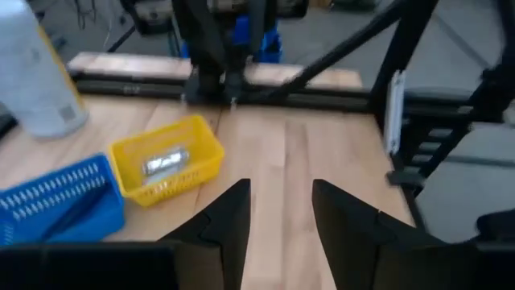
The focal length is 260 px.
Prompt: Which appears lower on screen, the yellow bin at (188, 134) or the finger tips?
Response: the finger tips

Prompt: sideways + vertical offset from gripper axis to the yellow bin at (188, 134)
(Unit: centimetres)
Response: left: 13.8, then down: 8.1

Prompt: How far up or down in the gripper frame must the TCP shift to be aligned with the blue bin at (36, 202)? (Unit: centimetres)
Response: down: 14.3

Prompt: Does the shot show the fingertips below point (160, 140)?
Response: yes

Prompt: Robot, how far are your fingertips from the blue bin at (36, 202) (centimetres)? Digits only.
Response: 41.9

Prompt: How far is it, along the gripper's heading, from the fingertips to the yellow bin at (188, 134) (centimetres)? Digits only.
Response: 35.0

